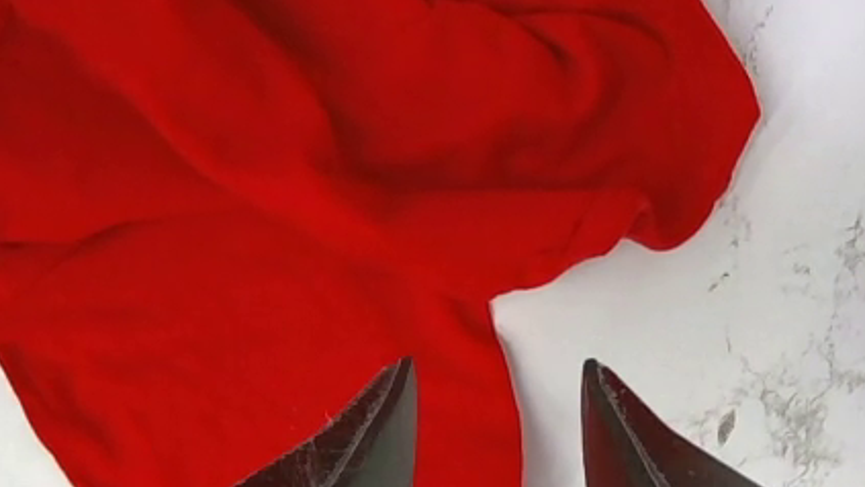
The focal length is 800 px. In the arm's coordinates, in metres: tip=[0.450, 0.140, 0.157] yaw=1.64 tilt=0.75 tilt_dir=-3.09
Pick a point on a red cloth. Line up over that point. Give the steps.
Red cloth: at (221, 131)
Spot straight below the gripper: (491, 294)
Offset right in the picture ≈ -0.076 m
Offset up in the picture ≈ 0.053 m
Picture right, in the arm's axes = (cos(yaw), sin(yaw)) = (cos(1.64), sin(1.64)) = (-0.069, 0.998)
Picture up, in the arm's axes = (-sin(yaw), cos(yaw)) = (-0.998, -0.069)
Move = offset right × picture right + offset up × picture up = -0.076 × (-0.069, 0.998) + 0.053 × (-0.998, -0.069) = (-0.048, -0.080) m
Goal = tip + move = (0.450, 0.140) + (-0.048, -0.080) = (0.402, 0.060) m
Length of the move = √((-0.048)² + (-0.080)²) = 0.093 m
Lined up before moving (within 0.02 m)? 0.093 ≥ 0.02, so no
